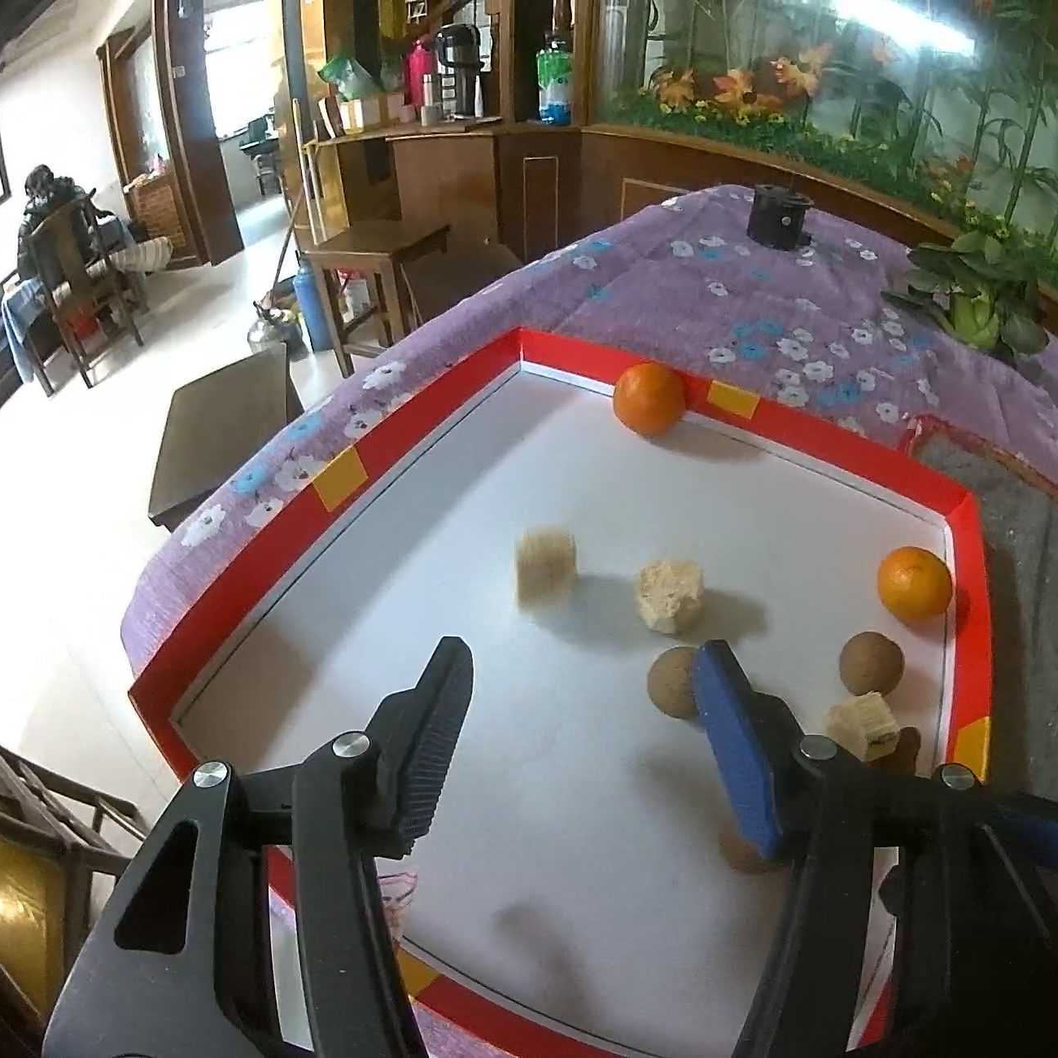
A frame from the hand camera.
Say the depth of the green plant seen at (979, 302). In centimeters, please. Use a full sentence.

The distance from the camera to the green plant seen at (979, 302) is 32.1cm.

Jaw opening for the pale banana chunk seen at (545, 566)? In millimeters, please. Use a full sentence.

The real-world width of the pale banana chunk seen at (545, 566) is close to 21mm.

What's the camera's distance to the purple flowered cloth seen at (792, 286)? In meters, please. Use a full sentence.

The purple flowered cloth seen at (792, 286) has a depth from the camera of 0.384m.

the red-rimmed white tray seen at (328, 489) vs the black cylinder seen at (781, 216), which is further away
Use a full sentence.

Out of the red-rimmed white tray seen at (328, 489) and the black cylinder seen at (781, 216), the one further from the camera is the black cylinder.

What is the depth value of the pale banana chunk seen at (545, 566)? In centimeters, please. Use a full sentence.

Measured from the camera, the pale banana chunk seen at (545, 566) is 16.6cm away.

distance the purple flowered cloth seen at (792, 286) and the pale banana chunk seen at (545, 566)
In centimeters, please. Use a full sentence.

The distance of the purple flowered cloth seen at (792, 286) from the pale banana chunk seen at (545, 566) is about 37.7cm.

